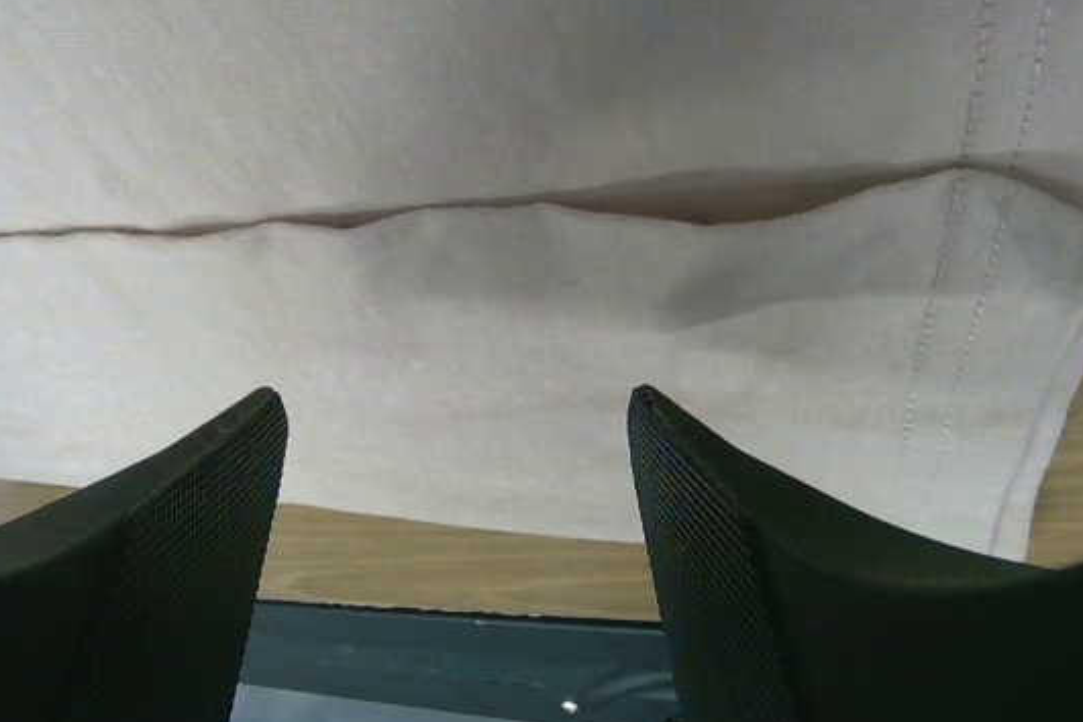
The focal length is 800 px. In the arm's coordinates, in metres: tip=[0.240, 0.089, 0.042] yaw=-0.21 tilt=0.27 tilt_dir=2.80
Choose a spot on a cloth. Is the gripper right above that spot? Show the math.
Cloth: pixel (453, 355)
Spot straight below the gripper: (492, 290)
Gap right in the image ≈ -0.010 m
Gap up in the image ≈ -0.027 m
Image right, in the arm's axes = (cos(yaw), sin(yaw)) = (cos(-0.21), sin(-0.21)) = (0.978, -0.208)
Image up, in the arm's axes = (-sin(yaw), cos(yaw)) = (0.208, 0.978)
Move = gap right * image right + gap up * image up = -0.010 * (0.978, -0.208) + (-0.027) * (0.208, 0.978) = (-0.015, -0.024) m
Target = tip + move = (0.240, 0.089) + (-0.015, -0.024) = (0.225, 0.065) m
Distance to move = sqrt((-0.015)^2 + (-0.024)^2) = 0.028 m
Lined up (within 0.02 m)? 0.028 >= 0.02, so no
